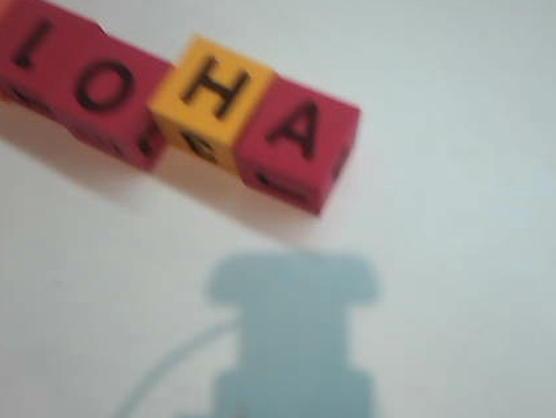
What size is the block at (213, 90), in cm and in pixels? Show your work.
Actual span: about 6.0 cm
Edges: (187, 149), (232, 50)
Span in the image = sqrt((232 - 187)^2 + (149 - 50)^2) = 109 px
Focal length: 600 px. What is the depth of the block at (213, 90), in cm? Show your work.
Depth = focal length * actual span / span in the image = 600 * 6.0 / 109 = 33.0 cm
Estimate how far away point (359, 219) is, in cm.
34.5
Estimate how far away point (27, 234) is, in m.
0.34
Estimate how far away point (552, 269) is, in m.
0.34
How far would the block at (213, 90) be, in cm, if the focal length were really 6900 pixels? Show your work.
Depth = focal length * actual span / span in the image = 6900 * 6.0 / 109 = 379.8 cm
